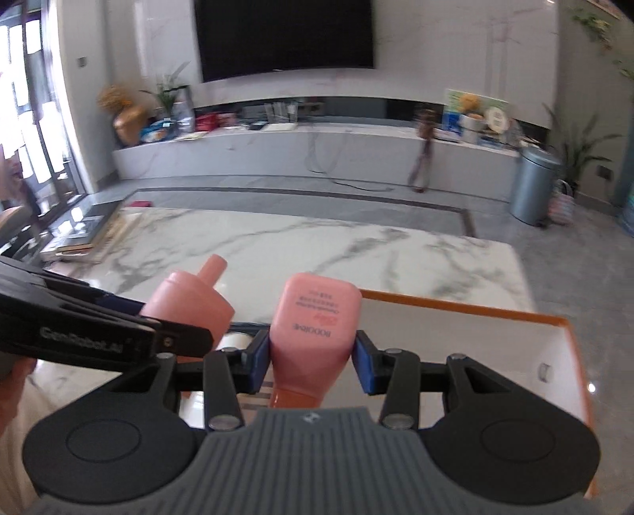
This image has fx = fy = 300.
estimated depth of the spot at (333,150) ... 1.62 m
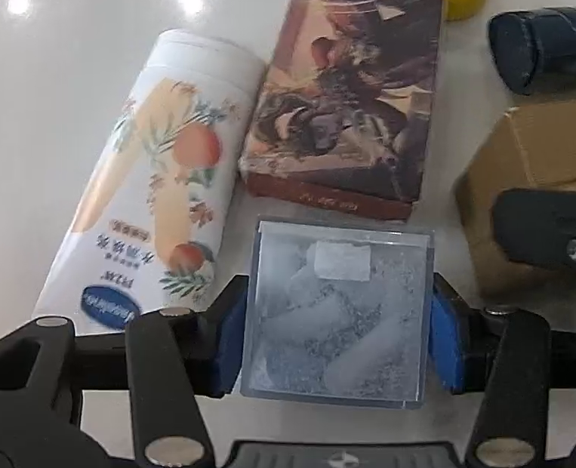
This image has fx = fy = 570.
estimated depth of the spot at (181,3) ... 0.21 m
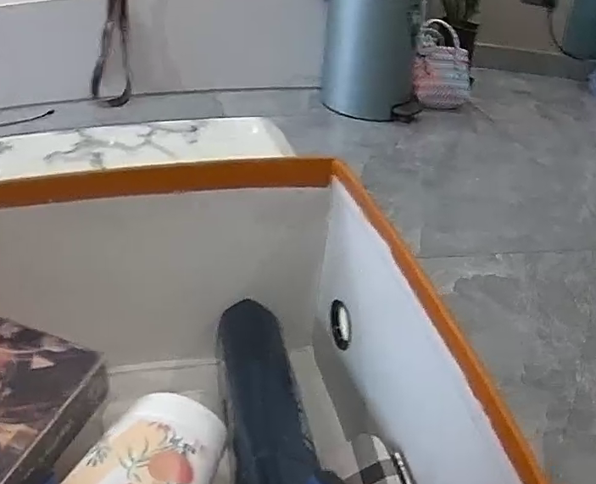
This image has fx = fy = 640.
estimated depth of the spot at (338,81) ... 1.63 m
